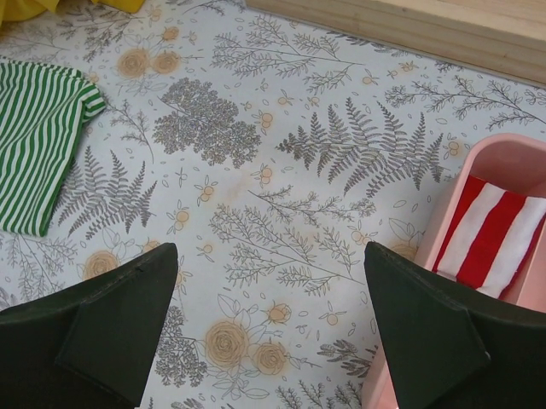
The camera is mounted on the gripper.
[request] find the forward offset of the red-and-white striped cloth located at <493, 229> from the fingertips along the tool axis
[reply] 56mm
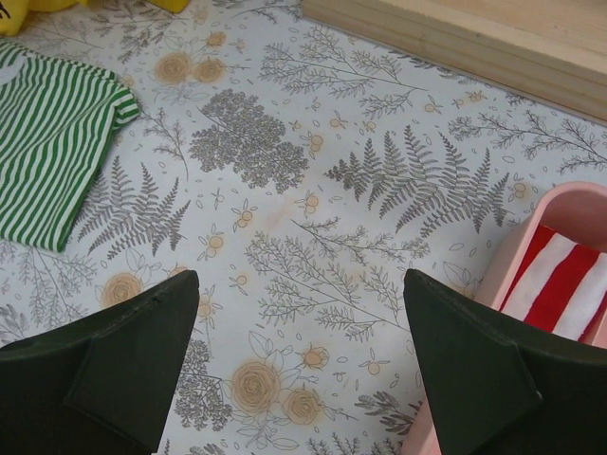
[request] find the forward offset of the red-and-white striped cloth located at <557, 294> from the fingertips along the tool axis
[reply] 39mm
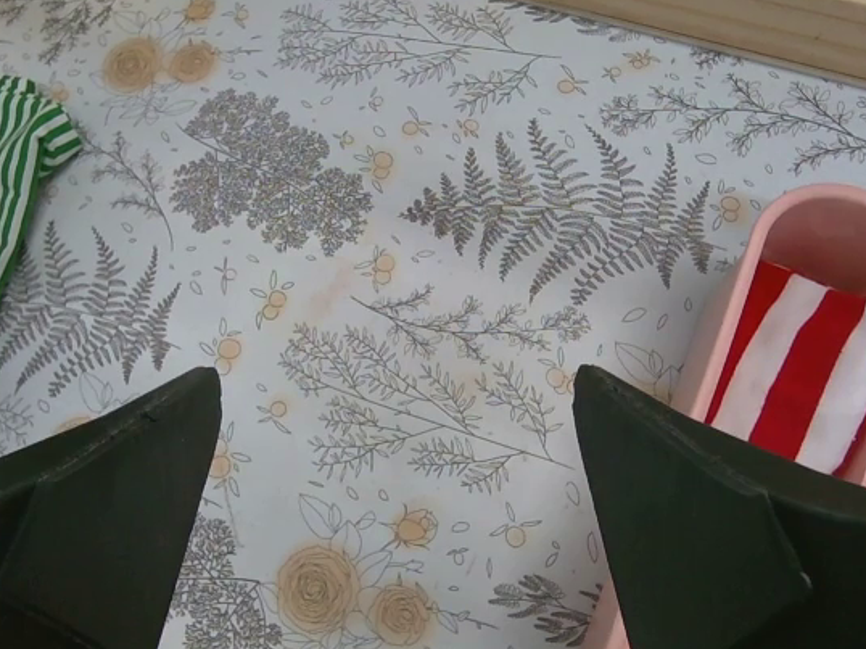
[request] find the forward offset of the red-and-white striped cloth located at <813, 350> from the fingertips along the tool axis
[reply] 56mm
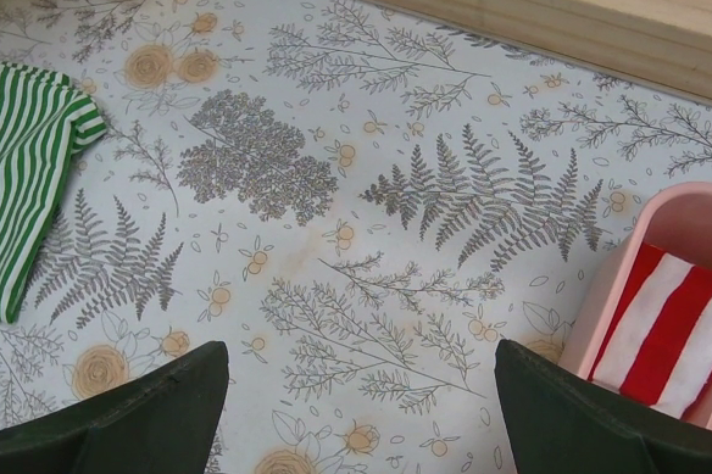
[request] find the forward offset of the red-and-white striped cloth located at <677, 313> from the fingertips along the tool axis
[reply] 58mm
